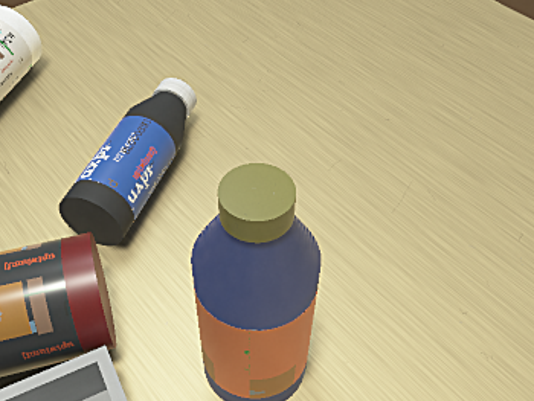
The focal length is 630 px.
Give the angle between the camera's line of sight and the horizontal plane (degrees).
49

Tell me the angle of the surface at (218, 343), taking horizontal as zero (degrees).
90

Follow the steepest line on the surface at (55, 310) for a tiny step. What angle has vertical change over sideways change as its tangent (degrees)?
43

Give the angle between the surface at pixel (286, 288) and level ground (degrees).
61

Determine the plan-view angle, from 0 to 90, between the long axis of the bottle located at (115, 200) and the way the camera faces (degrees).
18

